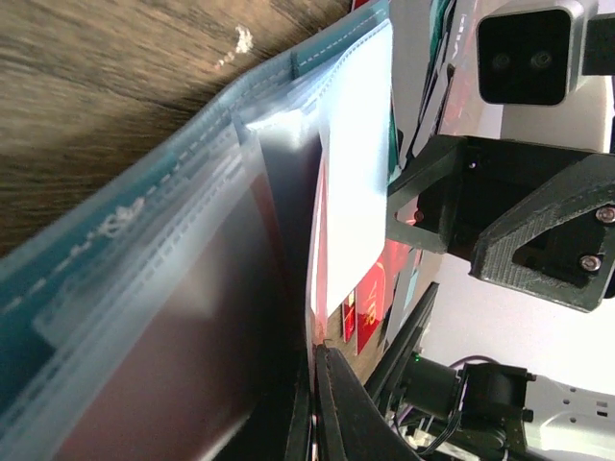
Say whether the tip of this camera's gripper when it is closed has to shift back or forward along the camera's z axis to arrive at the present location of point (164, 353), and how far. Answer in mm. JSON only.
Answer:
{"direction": "back", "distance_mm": 28}

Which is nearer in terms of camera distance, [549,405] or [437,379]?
[549,405]

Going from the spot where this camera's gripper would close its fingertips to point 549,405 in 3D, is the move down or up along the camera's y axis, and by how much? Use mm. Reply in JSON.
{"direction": "down", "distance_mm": 146}

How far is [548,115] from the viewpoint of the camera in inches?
7.07

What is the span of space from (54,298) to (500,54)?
0.664ft

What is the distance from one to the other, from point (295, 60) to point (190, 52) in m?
0.030

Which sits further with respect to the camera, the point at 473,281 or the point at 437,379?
the point at 473,281

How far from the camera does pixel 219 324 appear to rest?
0.080m

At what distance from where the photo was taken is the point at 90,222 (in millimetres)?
51

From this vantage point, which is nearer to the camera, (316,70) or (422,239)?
(316,70)

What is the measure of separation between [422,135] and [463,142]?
33 mm

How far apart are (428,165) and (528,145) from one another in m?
0.048

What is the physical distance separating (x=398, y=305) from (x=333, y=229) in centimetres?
23.2

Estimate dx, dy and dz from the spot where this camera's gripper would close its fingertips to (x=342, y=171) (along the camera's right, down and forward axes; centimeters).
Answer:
(0.9, -5.3, 1.7)

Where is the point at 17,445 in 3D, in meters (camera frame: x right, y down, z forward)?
(-0.038, 0.027, 0.048)

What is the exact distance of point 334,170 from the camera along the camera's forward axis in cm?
10.8

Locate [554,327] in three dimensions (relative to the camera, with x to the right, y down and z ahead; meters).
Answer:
(0.449, 0.174, 0.687)

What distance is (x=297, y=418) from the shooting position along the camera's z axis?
0.208 feet

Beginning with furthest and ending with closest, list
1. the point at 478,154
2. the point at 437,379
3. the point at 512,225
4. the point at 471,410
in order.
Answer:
the point at 437,379
the point at 471,410
the point at 478,154
the point at 512,225

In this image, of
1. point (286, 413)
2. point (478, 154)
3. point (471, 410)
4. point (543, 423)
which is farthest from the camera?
point (471, 410)

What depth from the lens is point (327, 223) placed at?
111 millimetres

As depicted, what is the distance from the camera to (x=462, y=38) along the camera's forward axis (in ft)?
0.819

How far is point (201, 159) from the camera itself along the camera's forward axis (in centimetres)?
6.5

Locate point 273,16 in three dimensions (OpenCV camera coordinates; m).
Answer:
(-0.008, -0.047, 0.080)

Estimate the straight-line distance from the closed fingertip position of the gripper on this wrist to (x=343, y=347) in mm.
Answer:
113

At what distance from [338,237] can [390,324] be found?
0.222 meters

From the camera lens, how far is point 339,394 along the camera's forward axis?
68 mm
